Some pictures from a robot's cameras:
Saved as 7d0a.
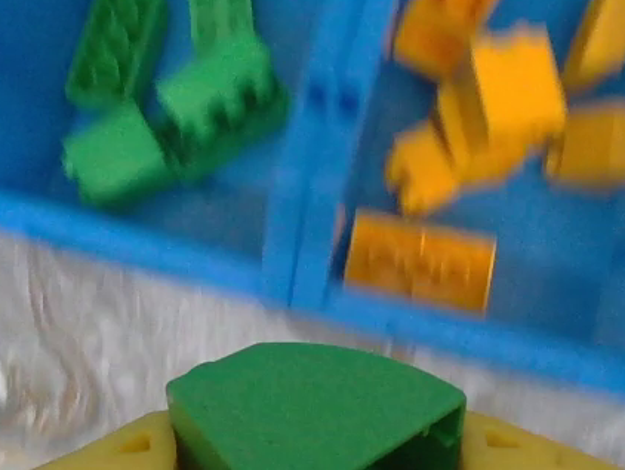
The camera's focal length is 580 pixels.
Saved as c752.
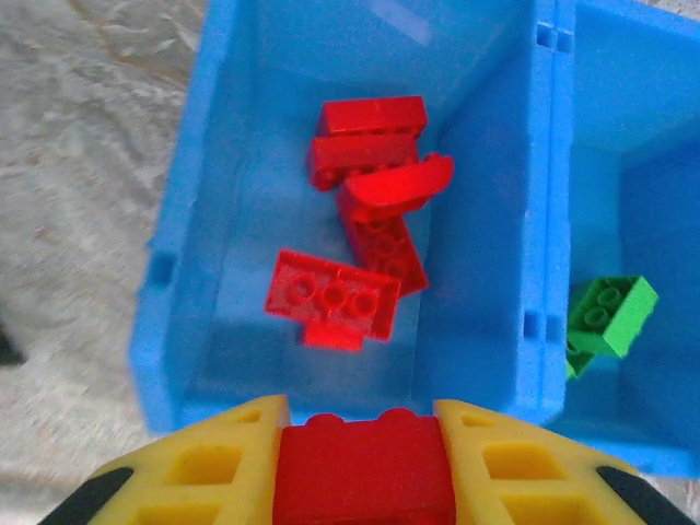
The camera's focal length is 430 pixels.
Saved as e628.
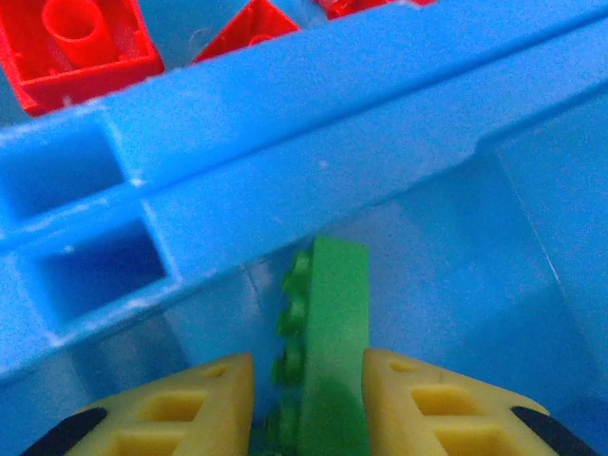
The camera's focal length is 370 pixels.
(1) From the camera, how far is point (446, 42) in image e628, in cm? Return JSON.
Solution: {"estimate_cm": 4.9}
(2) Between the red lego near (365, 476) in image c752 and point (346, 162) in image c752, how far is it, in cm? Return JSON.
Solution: {"estimate_cm": 20.5}
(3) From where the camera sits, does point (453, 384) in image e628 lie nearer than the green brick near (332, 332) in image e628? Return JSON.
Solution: {"estimate": true}
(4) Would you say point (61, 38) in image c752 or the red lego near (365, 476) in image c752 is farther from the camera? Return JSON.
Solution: {"estimate": "point (61, 38) in image c752"}
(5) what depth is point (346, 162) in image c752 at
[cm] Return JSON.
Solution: {"estimate_cm": 25.1}
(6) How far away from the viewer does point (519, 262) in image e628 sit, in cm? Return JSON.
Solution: {"estimate_cm": 17.7}
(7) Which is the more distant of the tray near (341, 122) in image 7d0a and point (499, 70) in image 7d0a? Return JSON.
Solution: {"estimate": "point (499, 70) in image 7d0a"}
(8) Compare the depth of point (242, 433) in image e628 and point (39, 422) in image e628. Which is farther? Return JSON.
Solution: {"estimate": "point (39, 422) in image e628"}
